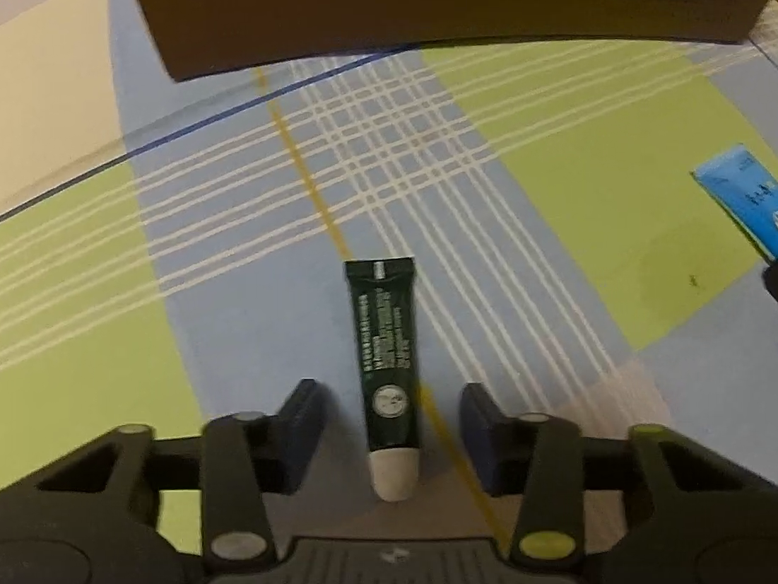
- Moving from the dark green tube at column 388, row 360 to the blue tube at column 759, row 208, does the horizontal pixel coordinate increase?
- yes
- Which word wrongly describes where the blue tube at column 759, row 208 is relative to the dark green tube at column 388, row 360, right or left?
- left
- Suppose you tipped the photo onto its side so its top edge faced right. Which of the dark green tube at column 388, row 360 or the blue tube at column 759, row 208 would sit nearer the left edge?
- the dark green tube
